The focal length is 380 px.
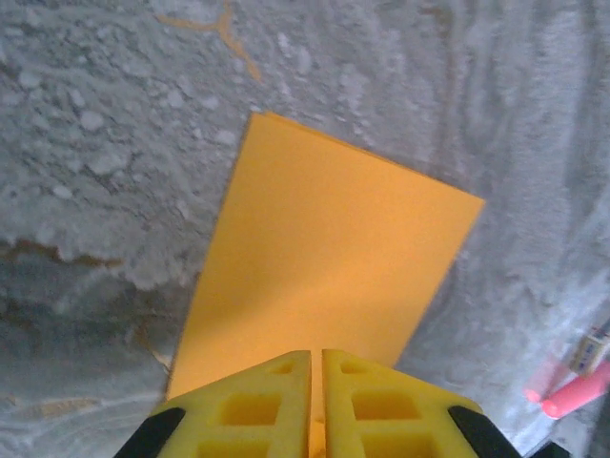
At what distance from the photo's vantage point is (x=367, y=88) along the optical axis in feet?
0.309

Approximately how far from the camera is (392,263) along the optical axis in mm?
132

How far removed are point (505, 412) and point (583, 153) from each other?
0.263 metres

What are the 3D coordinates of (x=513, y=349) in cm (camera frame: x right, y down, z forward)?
(14.9, 8.8, 27.2)

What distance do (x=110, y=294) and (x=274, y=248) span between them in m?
0.039

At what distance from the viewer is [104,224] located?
0.232ft

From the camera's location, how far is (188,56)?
67 mm

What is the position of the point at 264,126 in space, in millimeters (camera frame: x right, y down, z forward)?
(-10, -23, 82)

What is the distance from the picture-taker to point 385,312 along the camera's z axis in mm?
143

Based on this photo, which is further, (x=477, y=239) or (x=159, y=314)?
(x=477, y=239)

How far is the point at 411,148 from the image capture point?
11.3 centimetres

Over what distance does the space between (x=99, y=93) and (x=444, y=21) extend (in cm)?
8.8

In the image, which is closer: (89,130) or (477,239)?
(89,130)

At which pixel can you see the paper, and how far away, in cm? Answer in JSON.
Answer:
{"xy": [334, 258], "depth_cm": 11.3}

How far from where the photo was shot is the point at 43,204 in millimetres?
64

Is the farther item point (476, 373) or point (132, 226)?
point (476, 373)

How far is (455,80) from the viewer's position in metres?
0.112
